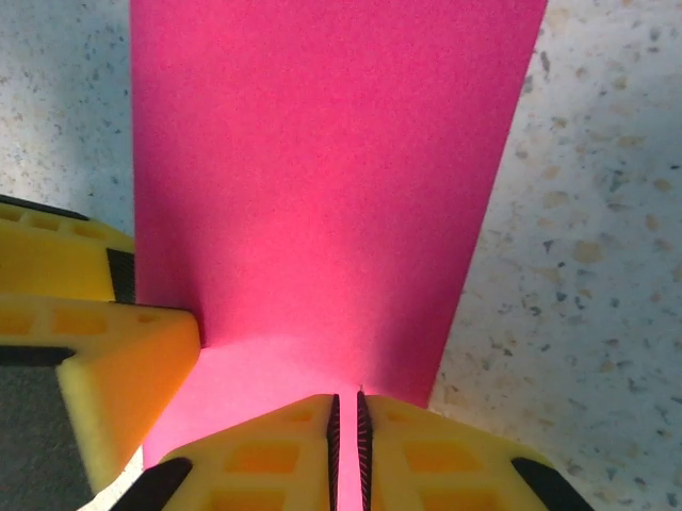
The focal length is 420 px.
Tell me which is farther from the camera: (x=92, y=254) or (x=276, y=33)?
(x=92, y=254)

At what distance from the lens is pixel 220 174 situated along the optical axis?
0.10 m

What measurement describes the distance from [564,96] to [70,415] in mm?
105

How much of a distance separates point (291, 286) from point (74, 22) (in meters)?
0.12

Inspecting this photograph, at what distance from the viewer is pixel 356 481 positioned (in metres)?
0.11

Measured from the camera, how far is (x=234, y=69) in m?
0.10

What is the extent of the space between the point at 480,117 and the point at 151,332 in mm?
83

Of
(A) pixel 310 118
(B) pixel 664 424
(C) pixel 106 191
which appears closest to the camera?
(B) pixel 664 424

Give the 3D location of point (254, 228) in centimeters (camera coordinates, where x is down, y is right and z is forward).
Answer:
(-0.8, -2.2, 10.4)

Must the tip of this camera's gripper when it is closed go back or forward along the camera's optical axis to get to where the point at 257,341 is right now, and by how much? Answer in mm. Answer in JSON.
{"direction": "forward", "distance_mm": 19}

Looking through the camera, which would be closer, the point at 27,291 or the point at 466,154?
the point at 466,154

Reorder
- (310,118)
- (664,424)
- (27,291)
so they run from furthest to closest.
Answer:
(27,291) > (310,118) > (664,424)

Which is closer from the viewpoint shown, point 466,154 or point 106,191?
point 466,154

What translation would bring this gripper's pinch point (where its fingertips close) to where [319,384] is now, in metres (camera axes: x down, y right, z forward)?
(-0.002, -0.007, 0.014)

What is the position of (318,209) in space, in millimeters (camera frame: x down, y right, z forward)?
(-12, -6, 95)

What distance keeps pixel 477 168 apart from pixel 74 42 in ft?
0.49

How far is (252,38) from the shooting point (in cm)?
9.1

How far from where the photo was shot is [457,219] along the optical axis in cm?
8.1

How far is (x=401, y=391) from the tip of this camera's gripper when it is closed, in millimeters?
13

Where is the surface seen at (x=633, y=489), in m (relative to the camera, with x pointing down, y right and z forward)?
(0.041, 0.052, 0.074)

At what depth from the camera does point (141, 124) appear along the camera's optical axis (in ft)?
0.35

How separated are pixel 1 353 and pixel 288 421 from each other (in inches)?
2.01

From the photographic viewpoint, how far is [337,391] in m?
0.10

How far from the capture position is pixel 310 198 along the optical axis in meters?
0.10

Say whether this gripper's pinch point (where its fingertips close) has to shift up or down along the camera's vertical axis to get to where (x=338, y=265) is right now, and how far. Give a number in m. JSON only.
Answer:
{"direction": "up", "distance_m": 0.033}

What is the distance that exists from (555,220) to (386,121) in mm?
37

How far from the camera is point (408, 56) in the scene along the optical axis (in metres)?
0.08
